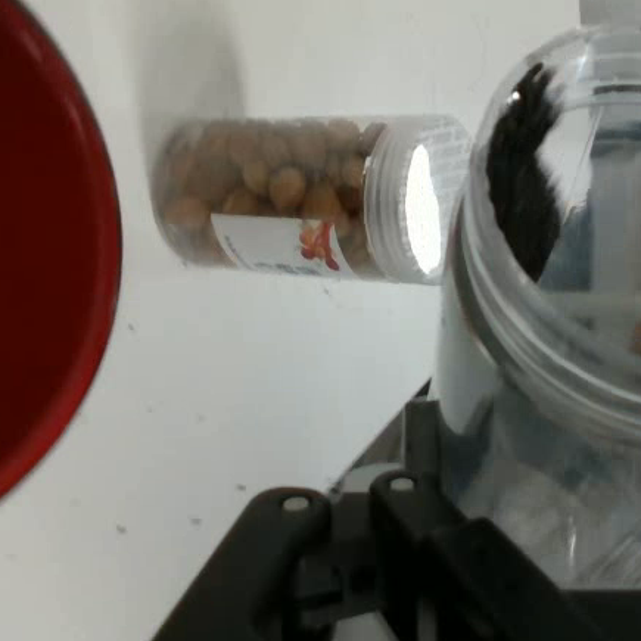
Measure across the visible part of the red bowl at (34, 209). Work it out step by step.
Physical span ≈ 12.4 cm
Edge pixels: (36, 22), (36, 461)
Apparent span = 461 − 22 = 439 px
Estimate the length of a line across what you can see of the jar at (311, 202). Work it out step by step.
Physical span ≈ 6.0 cm
Edge pixels: (311, 120), (311, 274)
Apparent span = 274 − 120 = 154 px
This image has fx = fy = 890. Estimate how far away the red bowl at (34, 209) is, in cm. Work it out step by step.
Distance = focal length × physical span ÷ apparent span = 890 × 12.4 ÷ 439 = 25.1 cm
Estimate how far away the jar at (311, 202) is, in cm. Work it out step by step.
Distance = focal length × physical span ÷ apparent span = 890 × 6.0 ÷ 154 = 34.7 cm
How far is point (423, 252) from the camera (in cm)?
32.9
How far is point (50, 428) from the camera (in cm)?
26.5
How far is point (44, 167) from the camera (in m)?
0.27
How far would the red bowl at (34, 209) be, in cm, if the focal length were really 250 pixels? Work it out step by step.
Distance = focal length × physical span ÷ apparent span = 250 × 12.4 ÷ 439 = 7.1 cm
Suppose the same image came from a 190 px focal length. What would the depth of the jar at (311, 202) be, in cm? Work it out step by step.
Distance = focal length × physical span ÷ apparent span = 190 × 6.0 ÷ 154 = 7.4 cm
